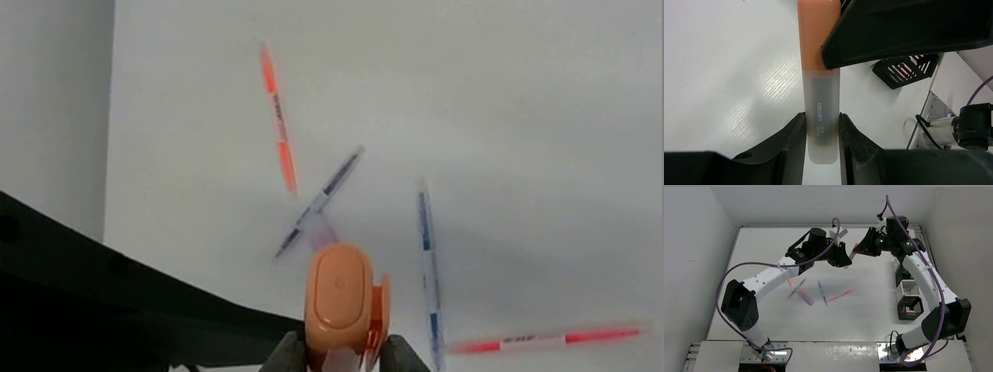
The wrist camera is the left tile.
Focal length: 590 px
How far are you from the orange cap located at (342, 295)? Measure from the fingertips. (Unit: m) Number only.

0.027

